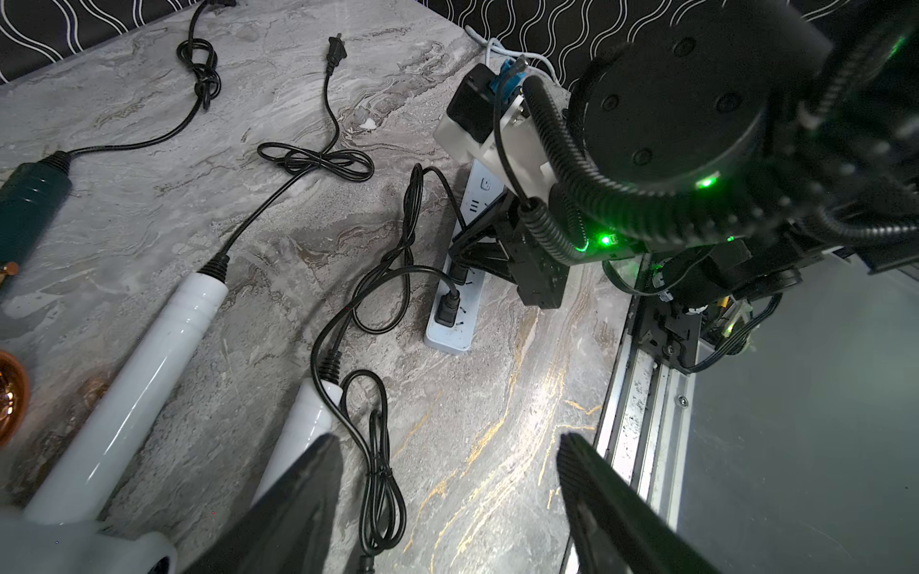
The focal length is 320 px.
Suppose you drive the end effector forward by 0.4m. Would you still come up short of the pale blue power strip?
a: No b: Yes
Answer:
a
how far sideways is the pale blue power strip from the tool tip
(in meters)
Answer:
Left: 0.001m.
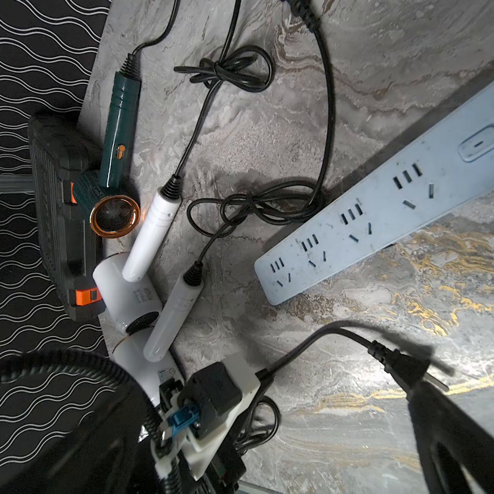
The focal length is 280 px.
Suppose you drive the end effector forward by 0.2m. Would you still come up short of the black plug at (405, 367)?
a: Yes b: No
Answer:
b
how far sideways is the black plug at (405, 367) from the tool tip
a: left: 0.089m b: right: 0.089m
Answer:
b
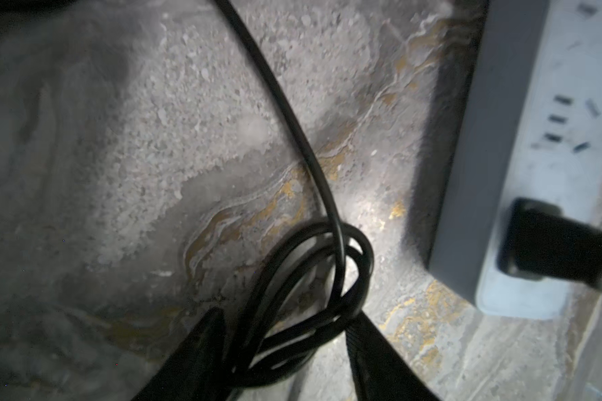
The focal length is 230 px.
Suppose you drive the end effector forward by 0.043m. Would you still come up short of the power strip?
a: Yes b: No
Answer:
b
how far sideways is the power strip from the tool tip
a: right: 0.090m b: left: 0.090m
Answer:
a
